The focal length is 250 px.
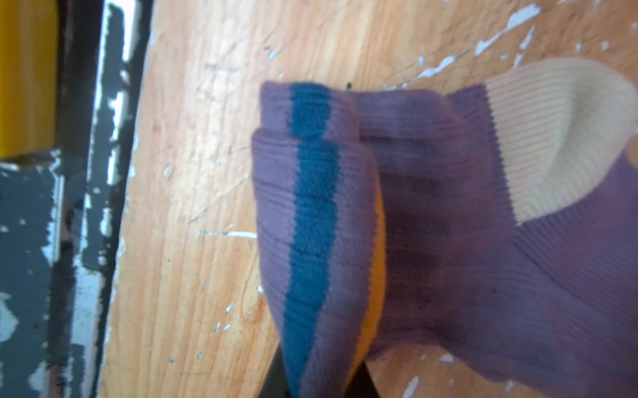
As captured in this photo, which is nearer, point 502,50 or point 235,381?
point 502,50

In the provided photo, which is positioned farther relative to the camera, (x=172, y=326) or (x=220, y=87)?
(x=172, y=326)

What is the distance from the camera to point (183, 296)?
0.343 ft

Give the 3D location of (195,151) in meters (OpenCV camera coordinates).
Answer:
(-0.044, -0.016, 0.088)

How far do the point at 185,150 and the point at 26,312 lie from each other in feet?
0.33

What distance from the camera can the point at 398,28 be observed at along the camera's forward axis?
0.08 metres

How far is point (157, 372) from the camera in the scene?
11.5 centimetres

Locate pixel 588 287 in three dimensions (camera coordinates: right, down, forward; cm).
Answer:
(10.5, 3.2, 10.1)

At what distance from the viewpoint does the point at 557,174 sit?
95 mm

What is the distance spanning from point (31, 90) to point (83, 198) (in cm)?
3.7

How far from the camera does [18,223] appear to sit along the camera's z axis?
9.6cm

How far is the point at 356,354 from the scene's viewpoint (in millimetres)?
64

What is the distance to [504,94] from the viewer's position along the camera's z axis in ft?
0.28

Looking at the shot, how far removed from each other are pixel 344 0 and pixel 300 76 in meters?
0.03

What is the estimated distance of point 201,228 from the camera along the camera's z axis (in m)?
0.10

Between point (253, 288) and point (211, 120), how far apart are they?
6.3cm
